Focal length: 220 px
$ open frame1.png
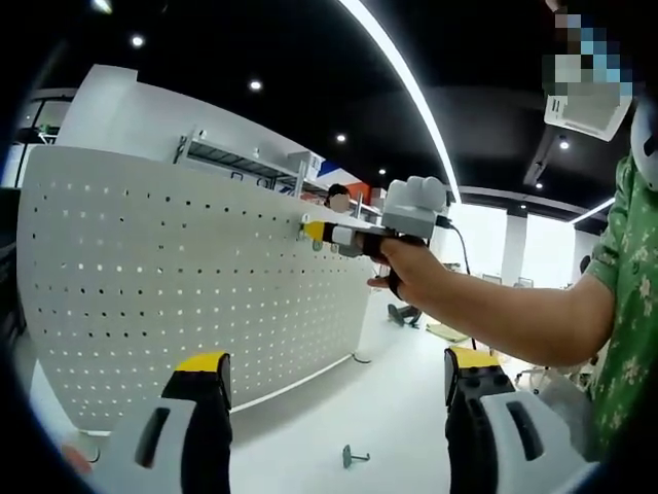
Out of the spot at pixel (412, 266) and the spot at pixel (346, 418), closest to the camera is the spot at pixel (412, 266).
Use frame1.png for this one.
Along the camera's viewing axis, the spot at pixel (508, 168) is 294.3 centimeters out.
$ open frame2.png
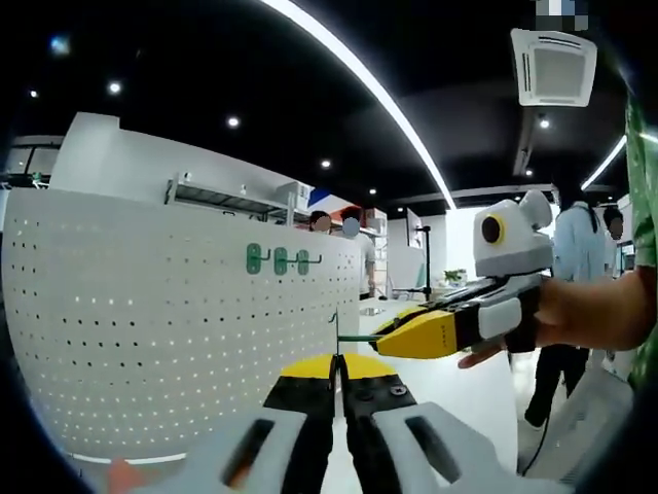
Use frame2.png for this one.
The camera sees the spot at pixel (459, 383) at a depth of 42.3 centimeters.
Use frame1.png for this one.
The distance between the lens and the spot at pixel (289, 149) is 321.3 centimeters.
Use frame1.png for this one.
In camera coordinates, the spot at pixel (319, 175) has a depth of 385.9 centimeters.
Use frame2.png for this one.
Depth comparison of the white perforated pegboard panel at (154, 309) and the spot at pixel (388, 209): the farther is the spot at pixel (388, 209).
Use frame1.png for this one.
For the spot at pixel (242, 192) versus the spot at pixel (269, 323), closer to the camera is the spot at pixel (242, 192).
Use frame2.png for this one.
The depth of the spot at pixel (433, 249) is 527.1 centimeters.
